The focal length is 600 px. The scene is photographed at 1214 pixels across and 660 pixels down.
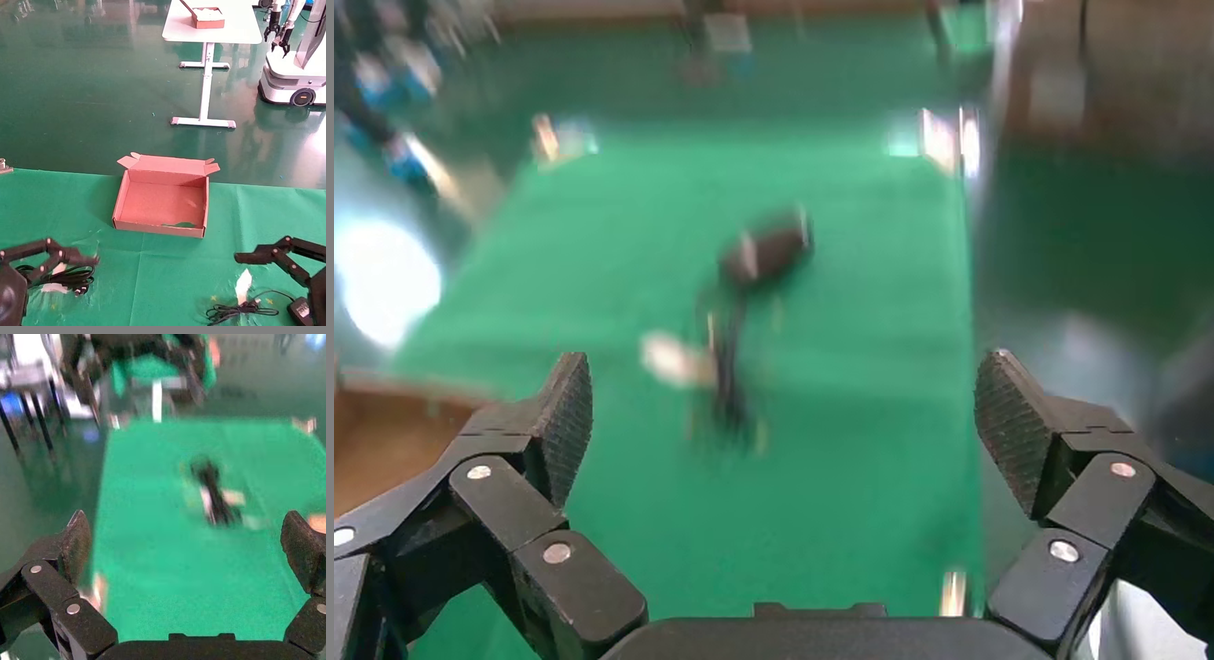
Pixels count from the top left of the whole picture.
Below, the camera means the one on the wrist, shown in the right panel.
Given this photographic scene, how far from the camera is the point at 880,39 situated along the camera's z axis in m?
2.967

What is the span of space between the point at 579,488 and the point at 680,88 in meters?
2.676

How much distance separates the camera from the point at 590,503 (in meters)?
0.486

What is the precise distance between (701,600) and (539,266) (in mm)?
430

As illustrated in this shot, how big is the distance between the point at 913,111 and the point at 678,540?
241.6cm

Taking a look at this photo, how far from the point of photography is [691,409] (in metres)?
0.540

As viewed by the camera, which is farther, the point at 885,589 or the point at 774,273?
the point at 774,273

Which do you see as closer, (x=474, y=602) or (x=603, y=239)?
(x=474, y=602)

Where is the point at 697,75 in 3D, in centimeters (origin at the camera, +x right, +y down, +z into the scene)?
(-37.3, -124.1, 290.3)

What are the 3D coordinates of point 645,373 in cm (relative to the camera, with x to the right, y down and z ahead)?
(-12.4, 4.2, 57.0)

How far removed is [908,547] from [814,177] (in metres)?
0.468

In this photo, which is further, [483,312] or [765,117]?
[765,117]

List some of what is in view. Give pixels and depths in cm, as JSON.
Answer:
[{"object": "mouse", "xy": [764, 255], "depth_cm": 63.5}]

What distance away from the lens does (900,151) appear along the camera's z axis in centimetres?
77.7

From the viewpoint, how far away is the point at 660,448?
0.515m

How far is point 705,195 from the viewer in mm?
749

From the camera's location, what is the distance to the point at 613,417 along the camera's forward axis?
1.770ft

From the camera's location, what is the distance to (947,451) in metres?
0.499
